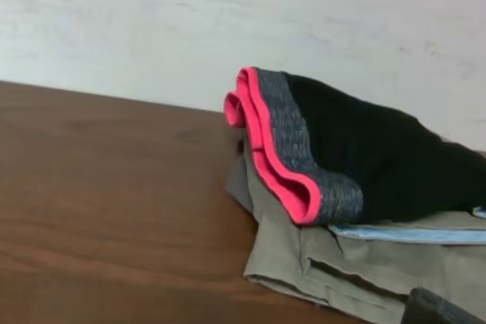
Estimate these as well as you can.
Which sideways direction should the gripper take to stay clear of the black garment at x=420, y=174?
left
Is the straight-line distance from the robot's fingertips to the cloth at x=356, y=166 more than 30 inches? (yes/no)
no
